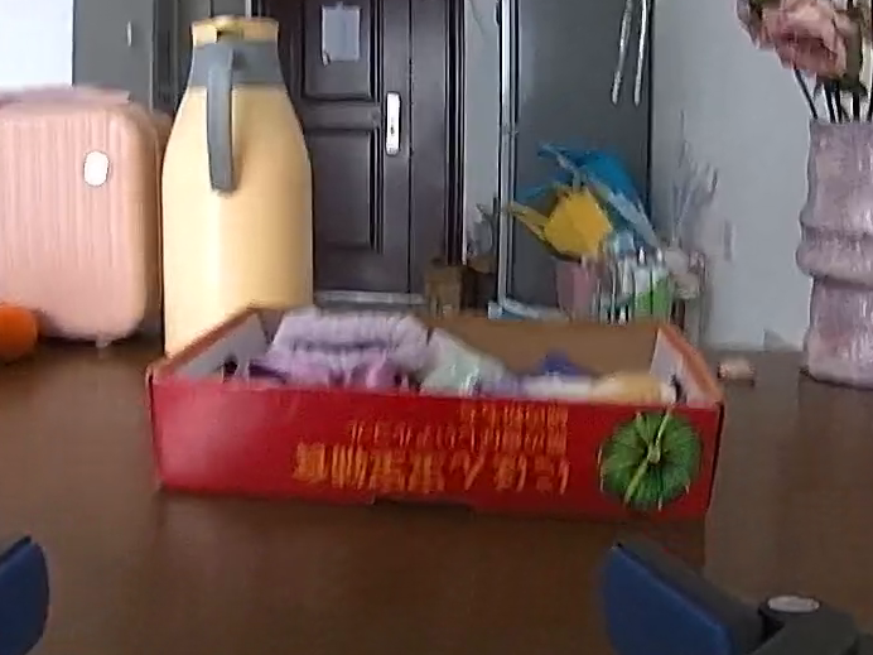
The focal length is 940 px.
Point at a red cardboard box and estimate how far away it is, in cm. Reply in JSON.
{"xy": [237, 438], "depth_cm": 53.5}
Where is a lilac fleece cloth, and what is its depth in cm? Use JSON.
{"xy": [363, 347], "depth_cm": 65.0}
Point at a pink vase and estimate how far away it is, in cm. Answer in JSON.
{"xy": [862, 250], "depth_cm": 74.4}
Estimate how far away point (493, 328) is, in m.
0.726
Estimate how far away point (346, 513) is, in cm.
52.0
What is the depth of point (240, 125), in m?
0.806
